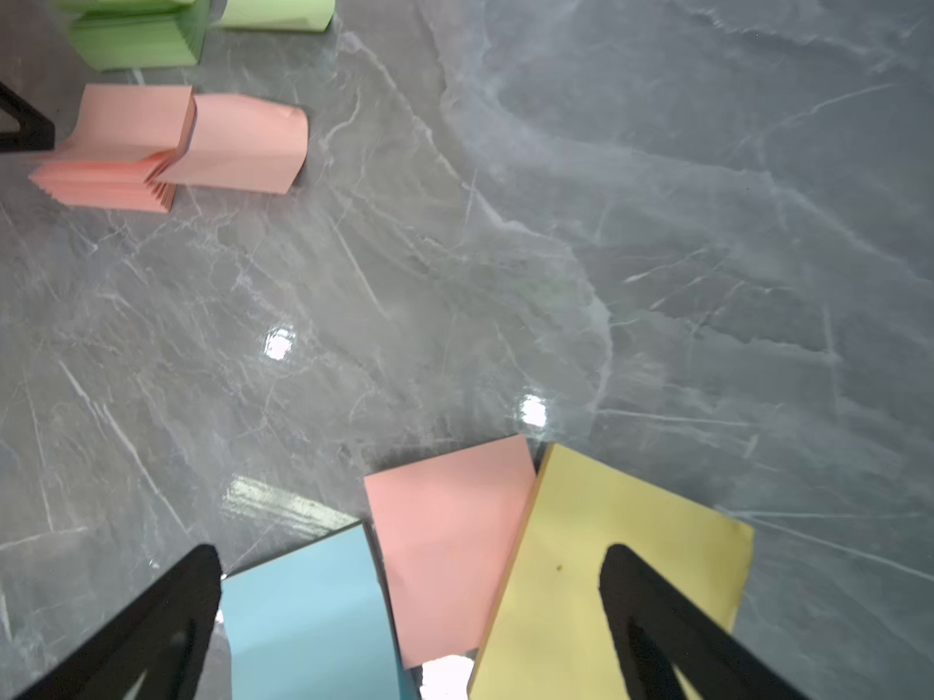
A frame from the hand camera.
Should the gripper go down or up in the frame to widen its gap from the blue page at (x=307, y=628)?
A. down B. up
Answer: B. up
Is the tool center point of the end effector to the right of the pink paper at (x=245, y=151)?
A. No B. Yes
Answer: B. Yes
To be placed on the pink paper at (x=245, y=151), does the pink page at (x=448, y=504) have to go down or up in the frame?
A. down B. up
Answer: B. up
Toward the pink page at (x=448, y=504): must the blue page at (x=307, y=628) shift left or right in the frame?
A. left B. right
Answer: B. right
